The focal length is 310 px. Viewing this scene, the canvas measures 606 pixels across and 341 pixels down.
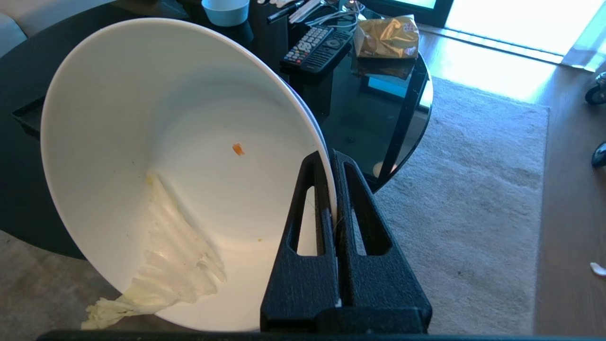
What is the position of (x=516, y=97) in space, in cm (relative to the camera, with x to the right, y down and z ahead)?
(90.6, -32.6, 129.7)

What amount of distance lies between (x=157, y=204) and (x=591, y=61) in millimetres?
2000

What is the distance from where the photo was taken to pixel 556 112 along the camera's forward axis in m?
1.235

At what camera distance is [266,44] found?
717mm

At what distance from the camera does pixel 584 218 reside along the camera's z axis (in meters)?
0.939

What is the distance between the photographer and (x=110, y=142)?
165 millimetres

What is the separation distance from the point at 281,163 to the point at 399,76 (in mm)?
544

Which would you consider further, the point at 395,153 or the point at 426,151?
the point at 426,151

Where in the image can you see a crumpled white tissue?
(175, 269)

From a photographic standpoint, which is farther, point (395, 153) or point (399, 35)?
point (399, 35)

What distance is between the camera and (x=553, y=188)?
1.013m

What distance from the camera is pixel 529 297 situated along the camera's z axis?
0.790m

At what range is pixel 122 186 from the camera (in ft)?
0.581

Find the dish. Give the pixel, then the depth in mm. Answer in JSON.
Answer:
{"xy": [165, 141], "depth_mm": 180}

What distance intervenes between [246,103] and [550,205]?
1.158m

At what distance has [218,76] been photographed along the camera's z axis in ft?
0.492

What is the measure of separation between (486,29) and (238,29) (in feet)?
5.038

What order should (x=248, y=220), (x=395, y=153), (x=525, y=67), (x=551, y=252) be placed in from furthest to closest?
(x=525, y=67), (x=551, y=252), (x=395, y=153), (x=248, y=220)

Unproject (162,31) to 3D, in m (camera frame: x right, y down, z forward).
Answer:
(-0.057, -0.057, 0.122)
